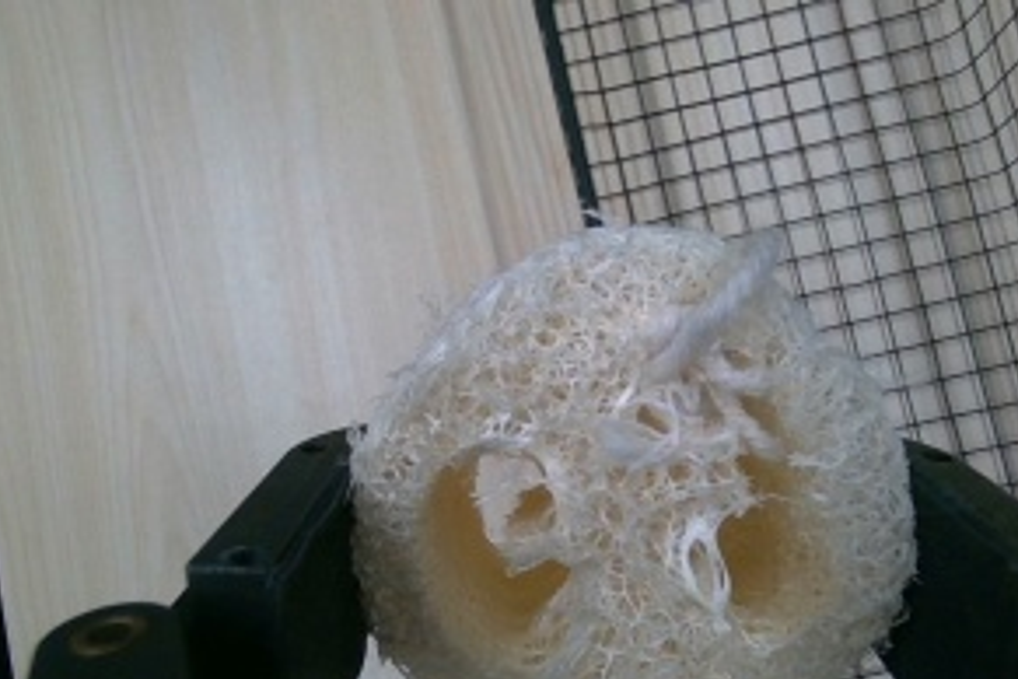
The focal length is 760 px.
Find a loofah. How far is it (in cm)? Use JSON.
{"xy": [634, 537], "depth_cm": 6.9}
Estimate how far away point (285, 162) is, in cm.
28.4
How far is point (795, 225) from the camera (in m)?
0.265
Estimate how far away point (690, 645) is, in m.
0.070
